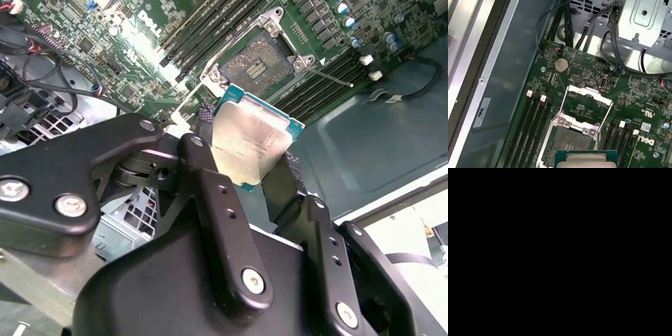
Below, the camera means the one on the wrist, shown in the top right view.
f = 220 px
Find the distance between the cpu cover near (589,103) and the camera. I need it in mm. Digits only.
318
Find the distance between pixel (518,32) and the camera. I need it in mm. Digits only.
240
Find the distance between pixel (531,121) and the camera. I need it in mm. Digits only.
319
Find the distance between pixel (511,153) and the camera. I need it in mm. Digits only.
316
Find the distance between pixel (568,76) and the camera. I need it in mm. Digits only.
324
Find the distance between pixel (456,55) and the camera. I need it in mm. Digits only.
360
